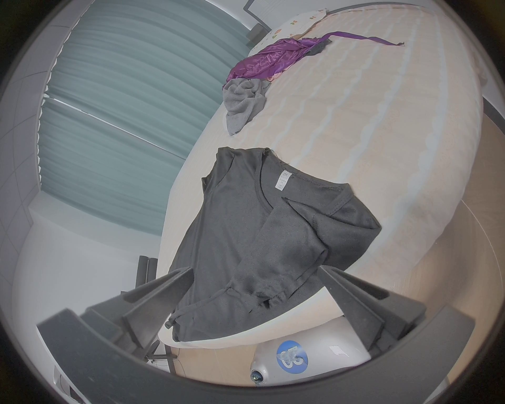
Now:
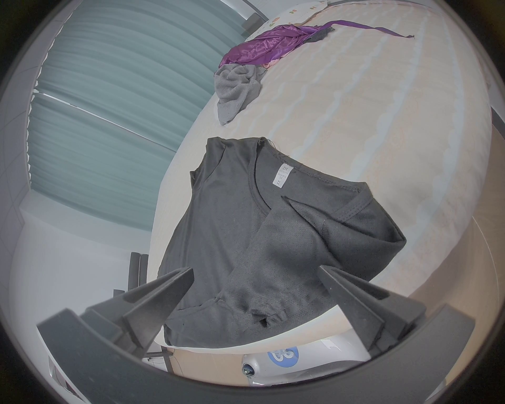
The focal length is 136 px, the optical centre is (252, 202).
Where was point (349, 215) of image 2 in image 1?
[334, 210]
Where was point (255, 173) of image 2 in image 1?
[260, 179]
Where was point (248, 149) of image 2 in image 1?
[254, 157]
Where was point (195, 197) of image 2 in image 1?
[206, 201]
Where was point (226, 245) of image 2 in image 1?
[235, 240]
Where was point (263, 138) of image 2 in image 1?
[267, 148]
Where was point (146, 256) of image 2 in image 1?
[154, 259]
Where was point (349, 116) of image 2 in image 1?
[339, 128]
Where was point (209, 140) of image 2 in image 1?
[219, 149]
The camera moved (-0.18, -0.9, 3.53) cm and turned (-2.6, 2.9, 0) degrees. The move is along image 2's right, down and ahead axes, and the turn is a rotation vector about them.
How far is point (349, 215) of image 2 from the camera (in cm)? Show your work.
In image 1: (334, 210)
Lens distortion: too large to triangulate
Depth by eye: about 10.2 cm
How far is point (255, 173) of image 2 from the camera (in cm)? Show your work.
In image 1: (260, 179)
Lens distortion: small
Corrected for the turn = (260, 179) rotated by (2.6, -2.9, 0) degrees = (253, 173)
Shift in x = 253 - 255 = -2 px, too small to triangulate
Depth by eye: about 21.3 cm
